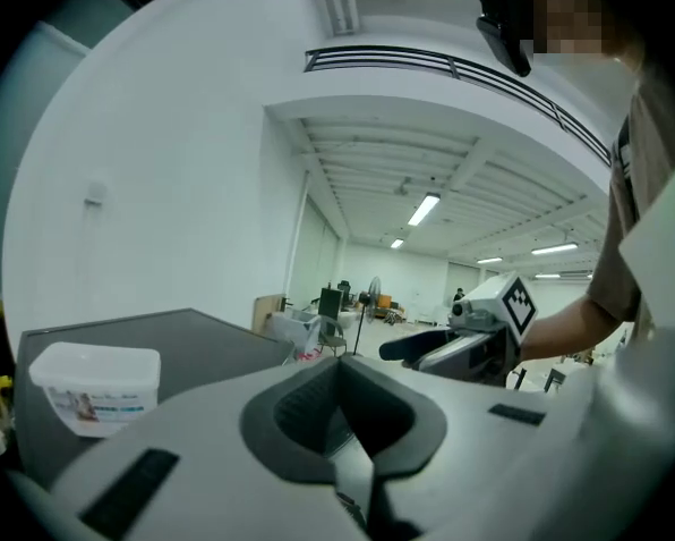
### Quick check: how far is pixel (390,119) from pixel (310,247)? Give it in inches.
Around 92.6 in.

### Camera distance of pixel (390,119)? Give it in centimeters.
About 128.8 cm from the camera.

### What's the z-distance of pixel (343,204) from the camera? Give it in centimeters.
About 359.6 cm from the camera.

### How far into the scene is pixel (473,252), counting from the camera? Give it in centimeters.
446.3 cm from the camera.

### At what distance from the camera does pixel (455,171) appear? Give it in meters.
Pixel (455,171) sits about 1.692 m away.

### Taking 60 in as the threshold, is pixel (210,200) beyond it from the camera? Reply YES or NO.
NO.

